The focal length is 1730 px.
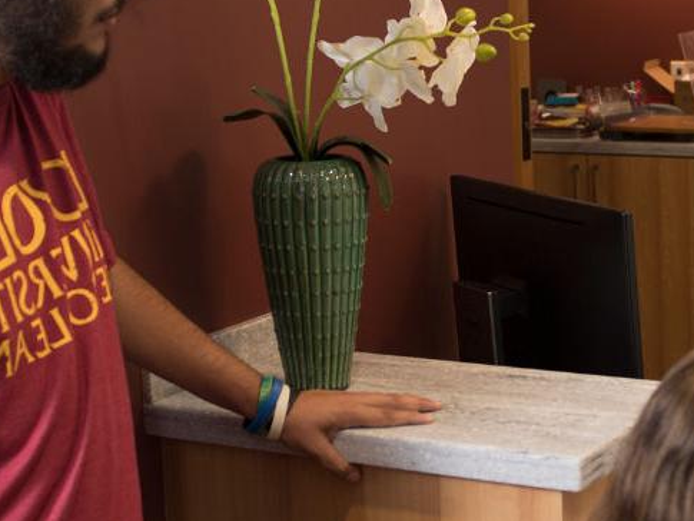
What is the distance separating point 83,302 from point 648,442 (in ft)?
1.94

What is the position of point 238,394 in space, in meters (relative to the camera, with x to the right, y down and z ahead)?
(-0.12, 0.15, 1.95)

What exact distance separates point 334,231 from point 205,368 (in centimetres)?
22

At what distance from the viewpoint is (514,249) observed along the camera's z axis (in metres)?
2.46

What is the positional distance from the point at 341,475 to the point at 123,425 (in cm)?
35

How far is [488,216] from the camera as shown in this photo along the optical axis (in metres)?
2.52

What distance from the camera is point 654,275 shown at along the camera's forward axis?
5570 millimetres

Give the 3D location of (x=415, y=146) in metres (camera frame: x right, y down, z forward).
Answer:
(0.11, -0.18, 2.70)

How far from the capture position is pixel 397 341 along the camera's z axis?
8.77ft

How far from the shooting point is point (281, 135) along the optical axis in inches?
92.9

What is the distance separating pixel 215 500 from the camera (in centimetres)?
210

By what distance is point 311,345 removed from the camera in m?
2.03

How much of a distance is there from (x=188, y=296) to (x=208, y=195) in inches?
5.3

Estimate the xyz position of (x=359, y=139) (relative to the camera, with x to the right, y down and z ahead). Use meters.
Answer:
(0.02, -0.16, 2.36)

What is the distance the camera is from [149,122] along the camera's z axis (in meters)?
2.12

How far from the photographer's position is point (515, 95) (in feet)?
11.7

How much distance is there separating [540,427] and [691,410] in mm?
631
